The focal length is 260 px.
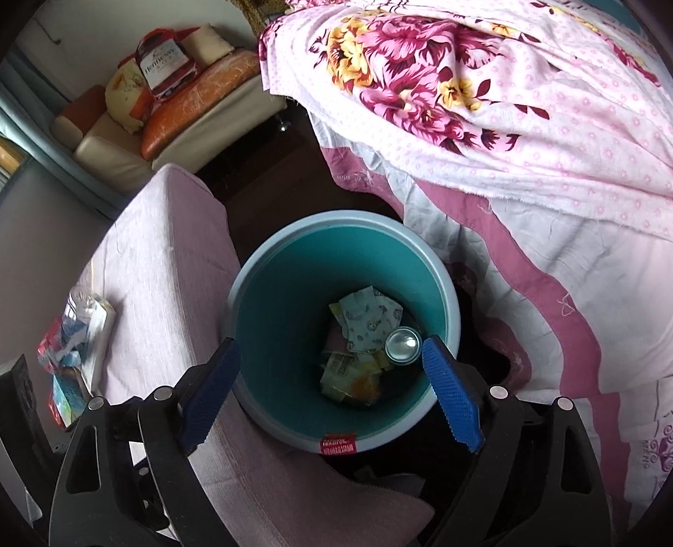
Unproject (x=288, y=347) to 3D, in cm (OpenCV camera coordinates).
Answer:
(-6.6, 10.4, 35.1)

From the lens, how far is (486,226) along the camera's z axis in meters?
0.228

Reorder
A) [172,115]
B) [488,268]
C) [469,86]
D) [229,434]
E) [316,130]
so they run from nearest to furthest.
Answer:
[469,86] → [229,434] → [488,268] → [316,130] → [172,115]

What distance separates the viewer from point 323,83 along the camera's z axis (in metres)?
0.304

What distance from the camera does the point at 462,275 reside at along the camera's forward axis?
38.5 cm

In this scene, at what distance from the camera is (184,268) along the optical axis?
0.262 m

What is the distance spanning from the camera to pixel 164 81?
0.769 metres

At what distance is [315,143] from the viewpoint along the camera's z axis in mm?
1008

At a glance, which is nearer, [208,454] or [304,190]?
[208,454]

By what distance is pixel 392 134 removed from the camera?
259mm

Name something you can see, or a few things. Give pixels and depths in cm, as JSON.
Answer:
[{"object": "can", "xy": [402, 345], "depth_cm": 34.0}, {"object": "floral blanket", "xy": [485, 95], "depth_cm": 13.6}, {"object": "small red label", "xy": [338, 446], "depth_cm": 18.3}, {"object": "sofa", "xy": [166, 120], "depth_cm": 77.8}]

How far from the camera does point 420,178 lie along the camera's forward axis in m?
0.222

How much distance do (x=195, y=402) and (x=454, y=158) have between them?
235 mm

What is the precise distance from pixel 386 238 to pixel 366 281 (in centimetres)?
14.0

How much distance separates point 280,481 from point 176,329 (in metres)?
0.168

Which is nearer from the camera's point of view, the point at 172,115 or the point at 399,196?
the point at 399,196

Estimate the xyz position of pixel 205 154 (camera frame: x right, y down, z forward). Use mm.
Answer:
(-561, -510, 937)

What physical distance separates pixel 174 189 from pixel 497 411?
456mm
